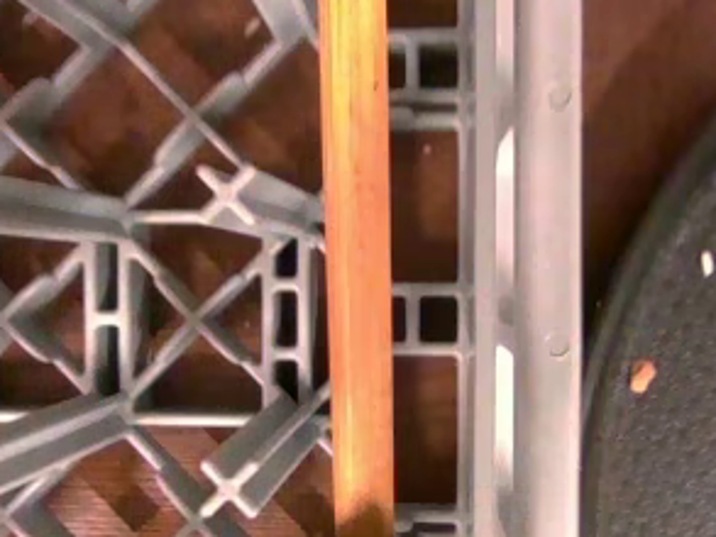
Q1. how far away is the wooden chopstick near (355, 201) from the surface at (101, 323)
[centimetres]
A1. 15.7 centimetres

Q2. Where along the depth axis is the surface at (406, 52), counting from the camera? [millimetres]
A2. 224 millimetres

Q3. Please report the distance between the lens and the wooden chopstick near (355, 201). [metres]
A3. 0.089 metres

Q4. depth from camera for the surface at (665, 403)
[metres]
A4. 0.222 metres

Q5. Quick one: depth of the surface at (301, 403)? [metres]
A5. 0.215 metres

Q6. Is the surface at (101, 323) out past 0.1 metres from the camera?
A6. Yes

